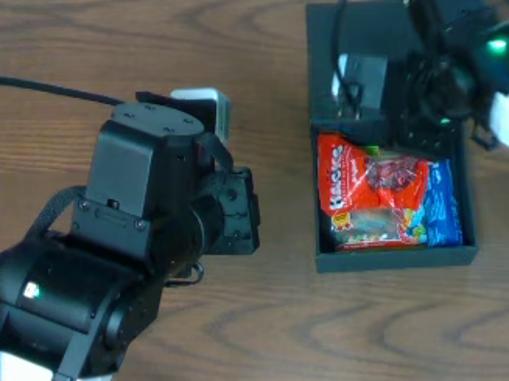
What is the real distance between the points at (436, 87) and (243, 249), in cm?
22.6
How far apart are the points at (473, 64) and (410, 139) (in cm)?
16.9
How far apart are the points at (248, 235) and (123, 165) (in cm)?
15.2
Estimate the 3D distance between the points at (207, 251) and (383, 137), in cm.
22.4
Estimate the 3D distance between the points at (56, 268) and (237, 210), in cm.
17.3
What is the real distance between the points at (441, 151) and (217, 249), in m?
0.254
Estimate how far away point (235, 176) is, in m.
0.544
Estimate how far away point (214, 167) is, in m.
0.567
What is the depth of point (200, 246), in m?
0.523
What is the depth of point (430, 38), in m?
0.611
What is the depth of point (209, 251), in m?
0.569
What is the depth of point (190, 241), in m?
0.505
